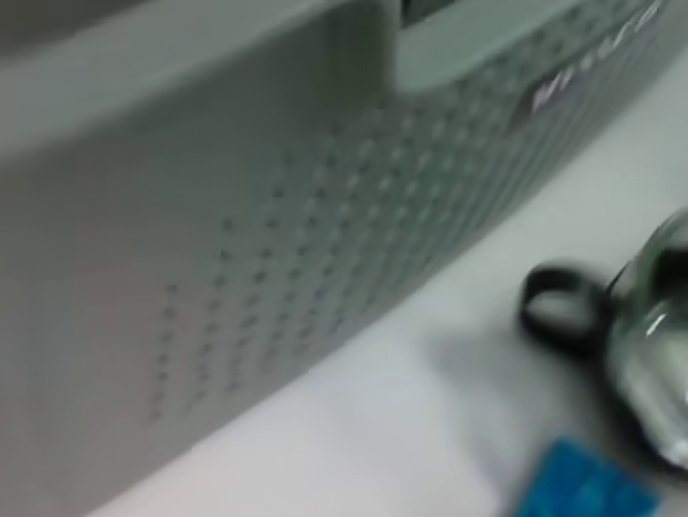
1. What's the camera depth reading for the storage bin @ (207, 263)?
7.3 inches
2. What's the camera depth reading for the blurred label @ (594, 59)?
10.0 inches
3. What's the camera depth reading for point (440, 108)?
8.0 inches
